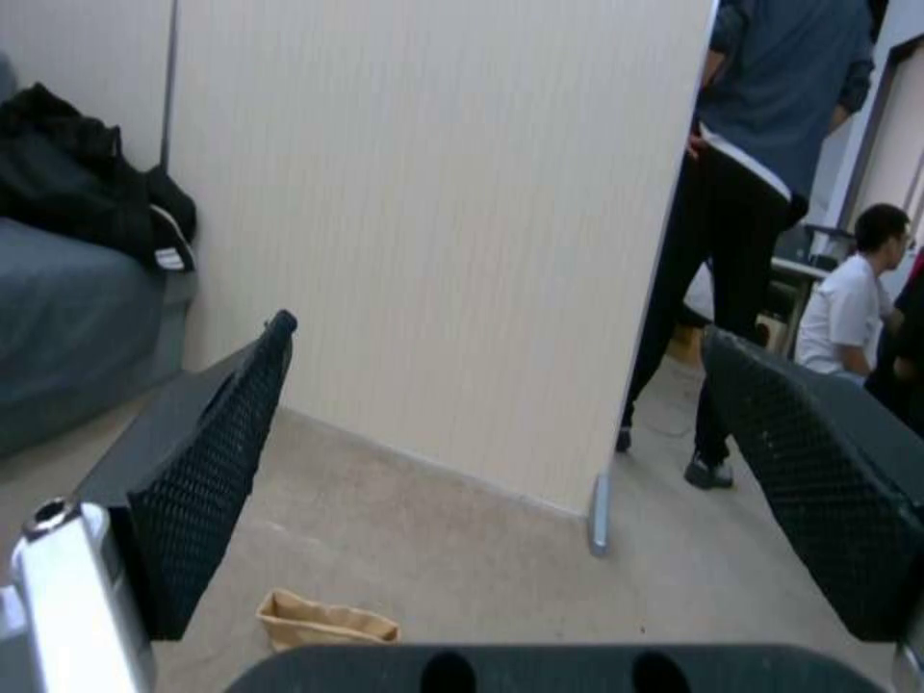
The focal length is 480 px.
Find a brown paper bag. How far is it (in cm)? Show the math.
Location: (296, 622)
Edges: (260, 621), (374, 613)
Span in the image = √((374 − 260)² + (621 − 613)²) = 114 px
True span ≈ 15.9 cm
Distance from the camera = focal length × true span / span in the image = 480 × 15.9 / 114 = 66.9 cm
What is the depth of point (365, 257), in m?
1.255
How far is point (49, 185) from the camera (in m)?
1.026
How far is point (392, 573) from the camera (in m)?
0.919
